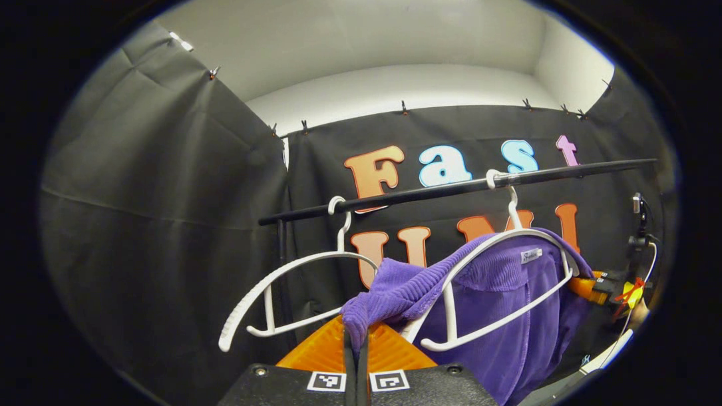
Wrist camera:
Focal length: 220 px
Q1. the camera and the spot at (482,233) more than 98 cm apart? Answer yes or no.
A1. no

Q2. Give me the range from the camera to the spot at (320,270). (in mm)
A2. 901

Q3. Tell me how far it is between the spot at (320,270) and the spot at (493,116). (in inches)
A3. 49.4

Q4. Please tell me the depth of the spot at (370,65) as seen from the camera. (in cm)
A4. 165.5

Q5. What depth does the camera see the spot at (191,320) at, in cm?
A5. 29.0

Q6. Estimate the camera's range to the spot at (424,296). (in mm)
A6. 129

